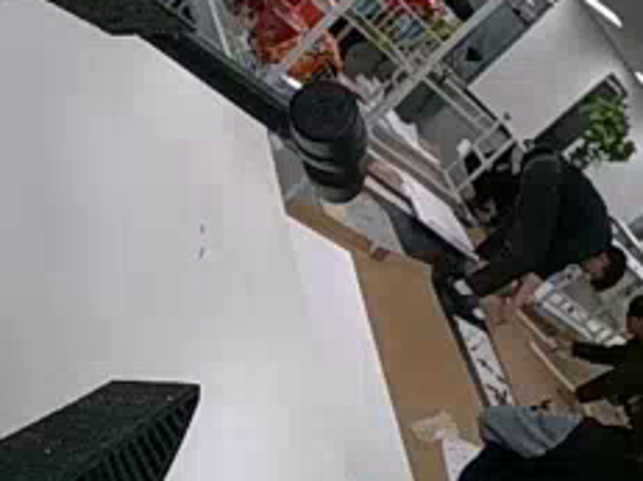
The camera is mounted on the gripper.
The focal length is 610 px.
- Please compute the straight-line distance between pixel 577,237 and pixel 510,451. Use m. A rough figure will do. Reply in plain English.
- A string stretched from pixel 577,237 to pixel 510,451 would measure 2.1 m.
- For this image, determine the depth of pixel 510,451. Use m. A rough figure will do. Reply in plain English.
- Pixel 510,451 is at a depth of 1.3 m.
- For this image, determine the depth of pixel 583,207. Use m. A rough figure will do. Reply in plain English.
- The camera is separated from pixel 583,207 by 3.1 m.
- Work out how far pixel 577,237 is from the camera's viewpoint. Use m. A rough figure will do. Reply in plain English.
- The distance between the lens and pixel 577,237 is 3.1 m.
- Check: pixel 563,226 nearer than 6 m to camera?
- yes
